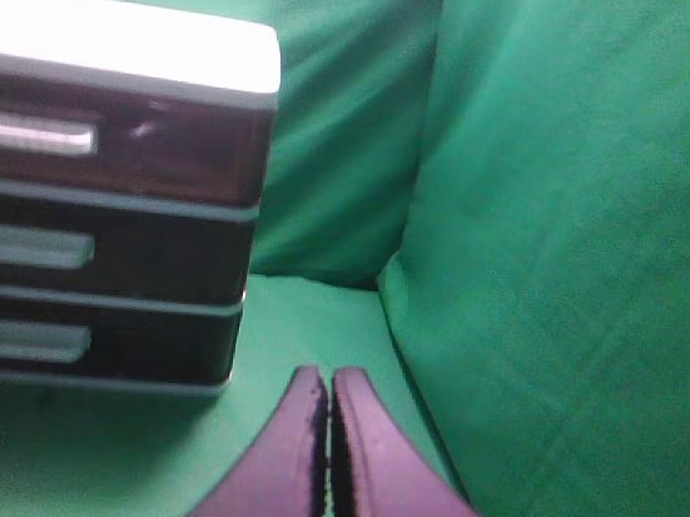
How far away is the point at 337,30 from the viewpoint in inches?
24.33

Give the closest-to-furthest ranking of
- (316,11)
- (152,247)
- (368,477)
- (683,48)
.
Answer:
(368,477) → (683,48) → (152,247) → (316,11)

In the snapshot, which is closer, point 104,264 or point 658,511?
point 658,511

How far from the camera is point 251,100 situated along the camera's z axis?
0.376 meters

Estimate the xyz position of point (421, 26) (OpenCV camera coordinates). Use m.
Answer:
(0.079, -0.240, 0.630)

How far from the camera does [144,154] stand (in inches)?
15.38

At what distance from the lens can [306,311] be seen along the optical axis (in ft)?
2.248

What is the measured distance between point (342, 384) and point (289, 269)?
25.21 inches

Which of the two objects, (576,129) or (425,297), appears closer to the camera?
(576,129)

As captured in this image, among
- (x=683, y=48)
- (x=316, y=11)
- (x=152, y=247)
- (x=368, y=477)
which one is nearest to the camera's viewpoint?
(x=368, y=477)

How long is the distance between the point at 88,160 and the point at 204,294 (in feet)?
0.430

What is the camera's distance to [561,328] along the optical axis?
382mm

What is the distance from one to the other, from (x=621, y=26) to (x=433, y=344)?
0.317 meters

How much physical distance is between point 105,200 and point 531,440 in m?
0.319

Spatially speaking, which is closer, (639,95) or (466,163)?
(639,95)

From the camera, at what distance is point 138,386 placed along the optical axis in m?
0.527

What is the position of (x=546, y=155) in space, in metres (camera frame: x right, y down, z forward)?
(0.134, -0.069, 0.410)

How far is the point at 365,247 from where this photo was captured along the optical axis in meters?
0.742

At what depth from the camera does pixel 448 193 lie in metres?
0.587

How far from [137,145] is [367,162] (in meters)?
0.347

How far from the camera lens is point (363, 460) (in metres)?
0.083

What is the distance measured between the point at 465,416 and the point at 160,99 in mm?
330

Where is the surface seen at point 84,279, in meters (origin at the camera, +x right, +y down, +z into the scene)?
(-0.188, 0.015, 0.443)
